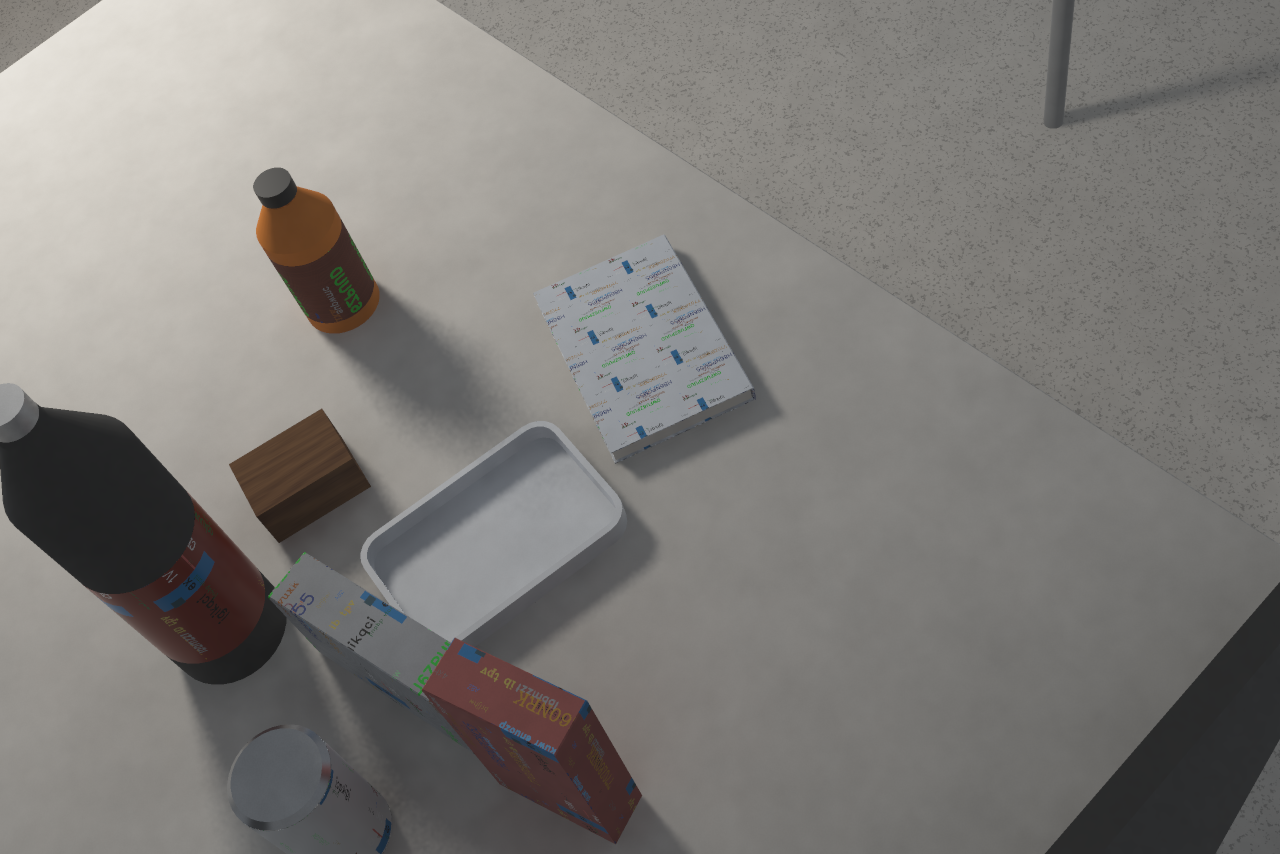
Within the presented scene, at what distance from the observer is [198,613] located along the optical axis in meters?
0.959

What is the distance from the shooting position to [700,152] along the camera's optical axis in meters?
2.159

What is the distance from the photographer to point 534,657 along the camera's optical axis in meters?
1.006

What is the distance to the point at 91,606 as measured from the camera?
109.7 centimetres

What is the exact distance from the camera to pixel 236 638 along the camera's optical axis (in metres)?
1.002

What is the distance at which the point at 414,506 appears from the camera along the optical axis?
106.8 centimetres

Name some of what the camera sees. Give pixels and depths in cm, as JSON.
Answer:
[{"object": "tray", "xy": [495, 535], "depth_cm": 106.1}, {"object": "box", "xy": [534, 738], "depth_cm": 78.9}]

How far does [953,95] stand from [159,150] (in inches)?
48.26

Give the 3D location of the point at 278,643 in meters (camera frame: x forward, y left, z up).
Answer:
(1.048, 0.266, -0.159)

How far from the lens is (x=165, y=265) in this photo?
1276 millimetres

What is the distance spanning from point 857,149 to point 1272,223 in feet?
1.896

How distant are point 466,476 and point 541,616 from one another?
0.129m

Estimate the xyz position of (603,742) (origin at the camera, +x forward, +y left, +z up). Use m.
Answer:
(0.841, 0.022, -0.186)

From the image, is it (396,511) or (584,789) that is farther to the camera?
(396,511)

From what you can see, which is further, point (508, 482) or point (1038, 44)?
point (1038, 44)

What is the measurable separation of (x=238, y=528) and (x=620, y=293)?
352 millimetres

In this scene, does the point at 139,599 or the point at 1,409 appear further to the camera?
the point at 139,599

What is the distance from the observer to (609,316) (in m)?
1.133
